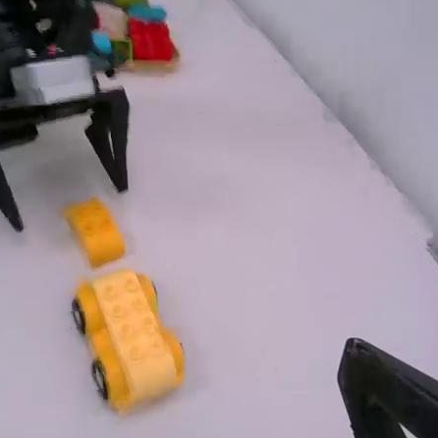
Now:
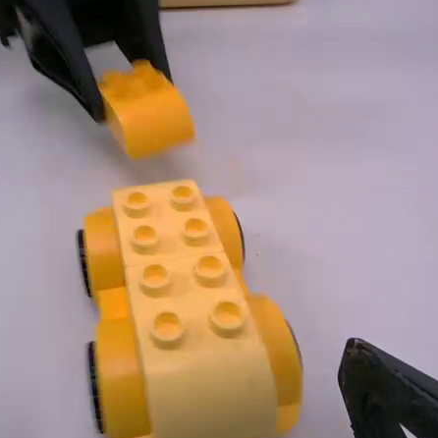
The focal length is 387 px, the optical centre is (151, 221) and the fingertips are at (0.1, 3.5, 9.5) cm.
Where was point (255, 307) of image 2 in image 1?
[167, 338]
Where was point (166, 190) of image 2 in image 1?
[122, 281]
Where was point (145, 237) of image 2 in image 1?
[118, 311]
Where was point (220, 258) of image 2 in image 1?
[152, 319]
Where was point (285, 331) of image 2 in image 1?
[179, 347]
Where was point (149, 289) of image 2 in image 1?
[125, 337]
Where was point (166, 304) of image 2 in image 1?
[133, 343]
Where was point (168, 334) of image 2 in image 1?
[136, 356]
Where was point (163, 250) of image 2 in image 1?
[126, 317]
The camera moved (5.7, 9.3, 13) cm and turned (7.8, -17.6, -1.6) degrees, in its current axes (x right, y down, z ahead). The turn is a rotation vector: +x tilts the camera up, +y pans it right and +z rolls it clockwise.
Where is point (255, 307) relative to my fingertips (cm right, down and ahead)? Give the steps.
Same point in image 1: (167, 338)
Lens distortion: small
With the camera's turn undone = (167, 338) rotated by (-7.8, 17.6, 1.6) degrees = (292, 411)
Parallax in y = 411 - 307 = 104 px
Pixels from centre = 411 - 221 = 190 px
Depth = (focal length · move down - pixels from centre · move ahead) / parallax = (387 · 9.3 - 190 · 13) / 104 = (3599.1 - 2470) / 104 = 1129.1 / 104 = 10.9 cm
Right of the camera = (x - centre x) · depth / focal length = (255 - 151) · 10.9 / 387 = 2.9 cm
Down from the camera = (y - centre y) · depth / focal length = (307 - 221) · 10.9 / 387 = 2.4 cm
Offset = (right, down, depth) - fingertips = (2.9, 2.4, 10.9) - (0.1, 3.5, 9.5) = (2.8, -1.1, 1.4) cm
Between the fingers? no
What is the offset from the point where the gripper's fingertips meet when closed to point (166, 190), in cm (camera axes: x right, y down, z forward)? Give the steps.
Same point in image 1: (122, 281)
Lens distortion: small
With the camera's turn undone = (122, 281) rotated by (-7.8, 17.6, 1.6) degrees = (241, 340)
Parallax in y = 340 - 190 = 150 px
Pixels from centre = 340 - 221 = 119 px
Depth = (focal length · move down - pixels from centre · move ahead) / parallax = (387 · 9.3 - 119 · 13) / 150 = (3599.1 - 1547) / 150 = 2052.1 / 150 = 13.7 cm
Right of the camera = (x - centre x) · depth / focal length = (166 - 151) · 13.7 / 387 = 0.5 cm
Down from the camera = (y - centre y) · depth / focal length = (190 - 221) · 13.7 / 387 = -1.1 cm
Offset = (right, down, depth) - fingertips = (0.5, -1.1, 13.7) - (0.1, 3.5, 9.5) = (0.4, -4.6, 4.2) cm
Between the fingers? no
